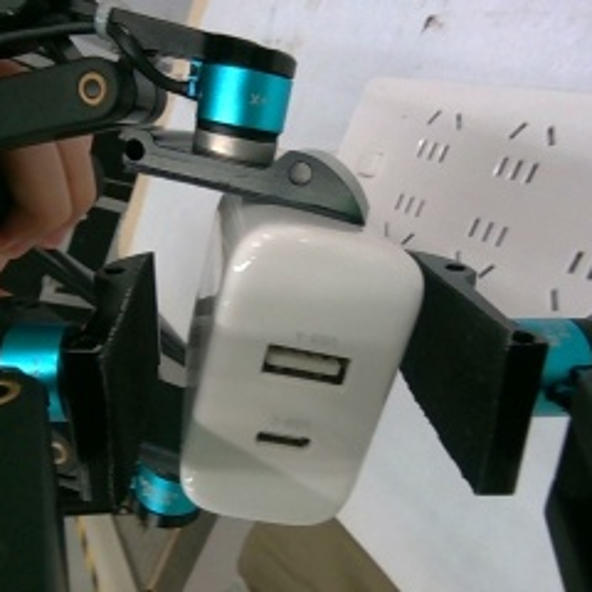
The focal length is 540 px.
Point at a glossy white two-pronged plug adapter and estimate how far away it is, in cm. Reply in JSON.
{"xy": [312, 289], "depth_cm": 6.4}
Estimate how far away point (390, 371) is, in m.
0.07
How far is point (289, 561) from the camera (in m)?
0.46
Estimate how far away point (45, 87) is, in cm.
8.1
